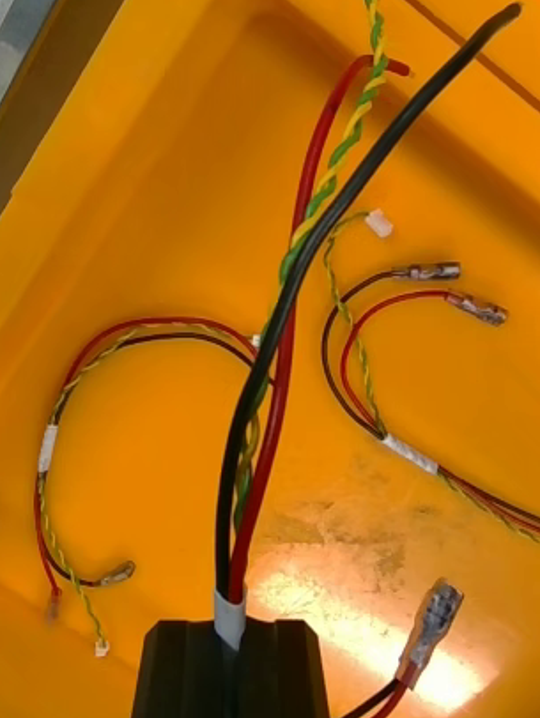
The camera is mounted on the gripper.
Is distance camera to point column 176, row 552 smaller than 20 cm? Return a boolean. false
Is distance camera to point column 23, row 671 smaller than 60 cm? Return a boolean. true
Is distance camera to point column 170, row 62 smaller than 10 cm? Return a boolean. false
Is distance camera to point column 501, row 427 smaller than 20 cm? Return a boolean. false
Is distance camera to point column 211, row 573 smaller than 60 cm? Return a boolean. true
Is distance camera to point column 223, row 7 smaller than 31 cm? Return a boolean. true
